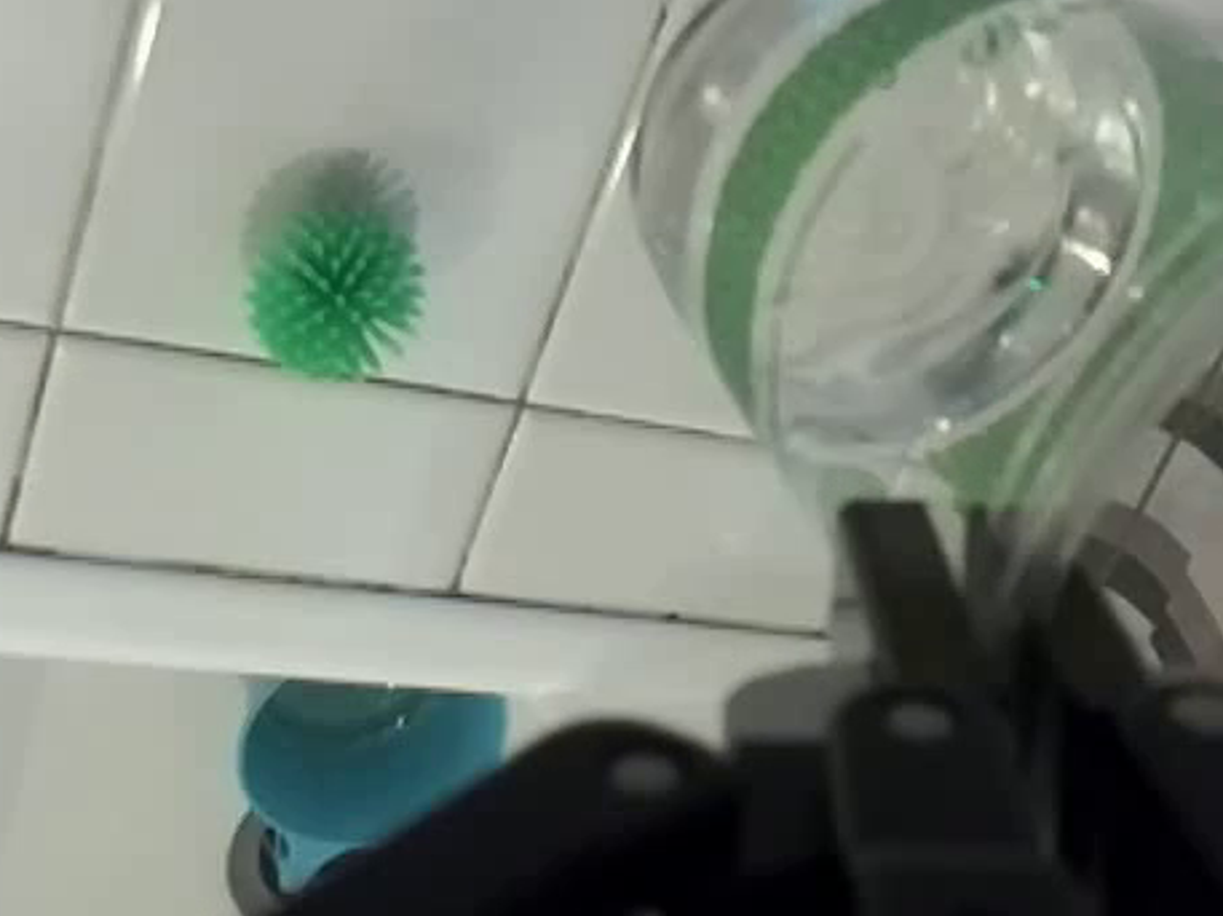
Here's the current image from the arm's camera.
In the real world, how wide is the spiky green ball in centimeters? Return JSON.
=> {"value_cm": 3.6}
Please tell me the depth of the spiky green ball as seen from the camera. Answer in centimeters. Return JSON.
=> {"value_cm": 41.3}
